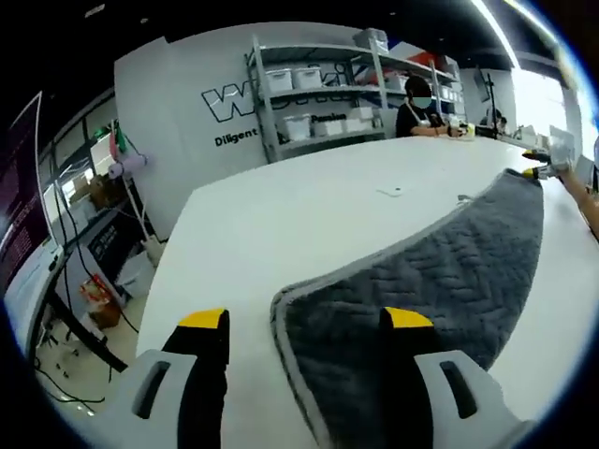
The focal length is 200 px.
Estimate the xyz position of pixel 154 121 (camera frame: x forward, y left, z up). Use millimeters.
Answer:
(1582, 1723, 1207)

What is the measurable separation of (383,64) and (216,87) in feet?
8.50

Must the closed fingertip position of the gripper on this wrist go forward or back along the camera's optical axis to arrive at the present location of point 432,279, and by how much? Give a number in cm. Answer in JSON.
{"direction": "forward", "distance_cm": 2.4}

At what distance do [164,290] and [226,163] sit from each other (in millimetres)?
2359

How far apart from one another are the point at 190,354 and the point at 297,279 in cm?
16.0

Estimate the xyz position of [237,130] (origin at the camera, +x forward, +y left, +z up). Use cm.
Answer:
(217.8, 82.1, 117.6)

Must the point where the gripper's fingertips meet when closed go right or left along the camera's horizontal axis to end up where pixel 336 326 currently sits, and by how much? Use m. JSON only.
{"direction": "right", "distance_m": 0.028}

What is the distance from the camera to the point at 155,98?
1468mm

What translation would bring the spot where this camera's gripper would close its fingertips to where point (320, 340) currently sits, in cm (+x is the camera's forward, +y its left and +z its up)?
(0.7, -1.6, -3.6)

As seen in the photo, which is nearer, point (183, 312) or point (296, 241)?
point (183, 312)

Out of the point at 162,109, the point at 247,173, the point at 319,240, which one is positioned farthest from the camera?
the point at 162,109

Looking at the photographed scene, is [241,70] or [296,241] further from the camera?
[241,70]

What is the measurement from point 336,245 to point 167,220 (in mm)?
2550

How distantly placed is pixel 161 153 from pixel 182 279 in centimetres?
231.2

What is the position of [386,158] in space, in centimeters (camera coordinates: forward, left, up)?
(62.4, -28.9, 23.2)

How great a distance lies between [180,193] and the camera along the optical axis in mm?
2083

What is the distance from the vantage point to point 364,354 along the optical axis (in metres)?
0.11

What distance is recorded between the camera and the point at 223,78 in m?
1.80

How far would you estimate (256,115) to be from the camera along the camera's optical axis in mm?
2162

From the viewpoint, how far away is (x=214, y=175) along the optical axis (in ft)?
7.44

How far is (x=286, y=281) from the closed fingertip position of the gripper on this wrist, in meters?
0.10

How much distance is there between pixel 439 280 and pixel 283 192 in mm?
404

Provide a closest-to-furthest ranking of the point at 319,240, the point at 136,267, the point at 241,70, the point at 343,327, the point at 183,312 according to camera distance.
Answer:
the point at 343,327 → the point at 183,312 → the point at 319,240 → the point at 136,267 → the point at 241,70

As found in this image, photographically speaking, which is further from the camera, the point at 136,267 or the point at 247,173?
the point at 136,267

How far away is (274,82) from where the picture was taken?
5.235 feet

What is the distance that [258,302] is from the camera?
195mm

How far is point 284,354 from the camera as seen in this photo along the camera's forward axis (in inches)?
4.86
